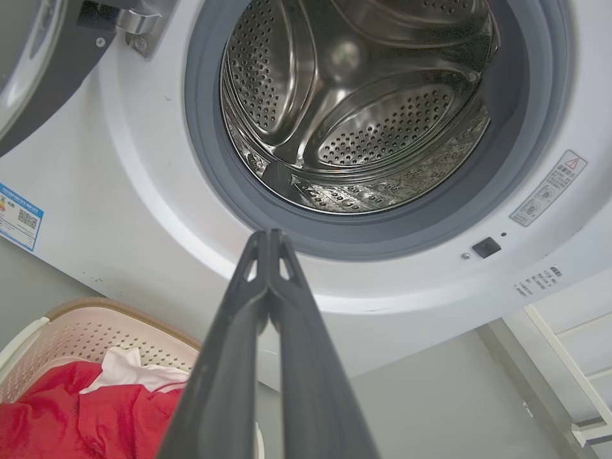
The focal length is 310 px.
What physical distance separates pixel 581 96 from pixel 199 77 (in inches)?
13.18

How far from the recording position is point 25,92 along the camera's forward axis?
0.12 metres

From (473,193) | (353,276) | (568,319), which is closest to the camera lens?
(473,193)

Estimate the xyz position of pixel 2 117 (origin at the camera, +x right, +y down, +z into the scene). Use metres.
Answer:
(-0.135, -0.050, 0.123)

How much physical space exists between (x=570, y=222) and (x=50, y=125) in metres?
0.56

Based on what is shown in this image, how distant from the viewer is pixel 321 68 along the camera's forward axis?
62.0cm

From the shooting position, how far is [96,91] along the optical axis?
11.34 inches

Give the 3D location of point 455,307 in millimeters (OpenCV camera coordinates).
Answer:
(186, 98, 414)

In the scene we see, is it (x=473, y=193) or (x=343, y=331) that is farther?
(x=343, y=331)

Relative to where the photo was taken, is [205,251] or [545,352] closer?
[205,251]

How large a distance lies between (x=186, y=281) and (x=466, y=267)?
369 millimetres

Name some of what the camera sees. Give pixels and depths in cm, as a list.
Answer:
- drum [353, 108]: 66.9 cm
- basket [79, 331]: 39.4 cm

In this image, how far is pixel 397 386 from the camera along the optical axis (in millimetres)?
904

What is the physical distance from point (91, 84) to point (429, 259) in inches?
16.47

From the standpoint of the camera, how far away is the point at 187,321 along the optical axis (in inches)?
20.03

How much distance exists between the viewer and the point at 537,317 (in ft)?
5.47

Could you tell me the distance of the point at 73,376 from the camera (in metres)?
0.41

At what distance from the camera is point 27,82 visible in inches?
4.69
